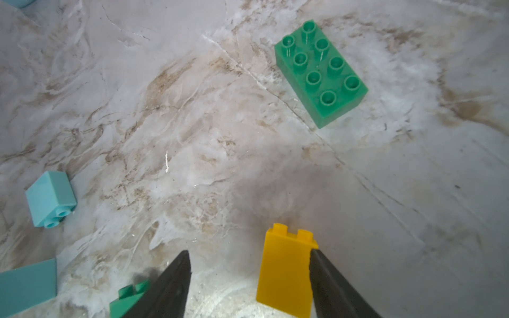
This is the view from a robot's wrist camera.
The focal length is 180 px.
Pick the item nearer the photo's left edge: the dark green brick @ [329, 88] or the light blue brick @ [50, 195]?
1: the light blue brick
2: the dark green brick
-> 1: the light blue brick
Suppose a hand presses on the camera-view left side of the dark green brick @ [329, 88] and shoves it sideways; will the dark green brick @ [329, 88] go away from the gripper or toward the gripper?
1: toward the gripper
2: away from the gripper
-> 2: away from the gripper
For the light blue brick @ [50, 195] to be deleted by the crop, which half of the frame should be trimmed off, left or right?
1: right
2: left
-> 2: left
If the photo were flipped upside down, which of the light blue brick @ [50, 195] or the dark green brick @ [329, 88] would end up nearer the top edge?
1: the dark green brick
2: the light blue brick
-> 2: the light blue brick
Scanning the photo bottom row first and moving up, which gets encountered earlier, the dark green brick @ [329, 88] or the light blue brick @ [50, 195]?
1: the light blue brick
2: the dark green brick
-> 1: the light blue brick
